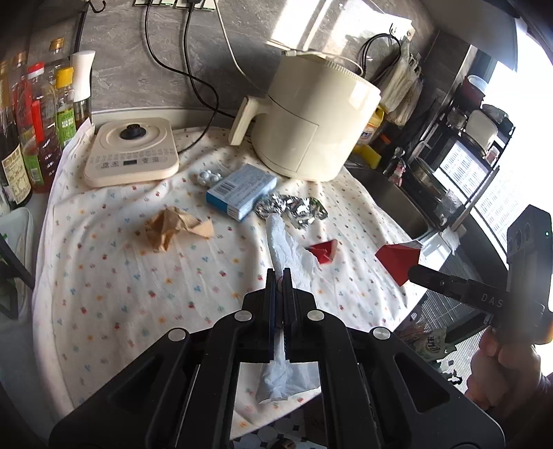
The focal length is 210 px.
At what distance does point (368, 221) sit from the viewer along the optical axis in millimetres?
431

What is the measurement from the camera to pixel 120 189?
25.5 cm

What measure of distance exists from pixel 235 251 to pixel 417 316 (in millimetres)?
1062

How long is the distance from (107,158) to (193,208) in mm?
185

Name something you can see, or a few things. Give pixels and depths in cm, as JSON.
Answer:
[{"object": "pill blister", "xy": [208, 177], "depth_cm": 32.5}, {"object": "small red scrap", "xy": [323, 252], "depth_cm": 31.2}, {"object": "cloth", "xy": [138, 294], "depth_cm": 18.5}, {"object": "crumpled brown paper", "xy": [173, 228], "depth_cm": 20.2}, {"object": "blue box", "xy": [240, 192], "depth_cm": 31.1}, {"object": "cream air fryer", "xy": [311, 121], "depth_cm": 34.6}]

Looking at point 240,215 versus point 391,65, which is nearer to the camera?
point 240,215

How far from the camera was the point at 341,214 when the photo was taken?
42.5 centimetres

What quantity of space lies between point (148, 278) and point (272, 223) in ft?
0.545

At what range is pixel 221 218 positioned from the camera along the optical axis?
302 mm

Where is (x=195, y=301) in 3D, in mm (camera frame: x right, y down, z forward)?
(-88, 87, 208)

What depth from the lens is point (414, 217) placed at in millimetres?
664

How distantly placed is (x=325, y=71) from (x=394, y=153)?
0.619m

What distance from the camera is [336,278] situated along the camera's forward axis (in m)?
0.300

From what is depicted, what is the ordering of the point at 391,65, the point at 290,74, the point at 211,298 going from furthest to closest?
the point at 391,65 → the point at 290,74 → the point at 211,298

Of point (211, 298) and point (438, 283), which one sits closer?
point (438, 283)

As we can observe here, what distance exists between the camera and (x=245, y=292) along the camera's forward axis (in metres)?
0.235

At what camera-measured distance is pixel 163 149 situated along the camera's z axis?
32.4 centimetres

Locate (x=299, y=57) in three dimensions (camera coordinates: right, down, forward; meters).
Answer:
(0.041, -0.292, 0.295)
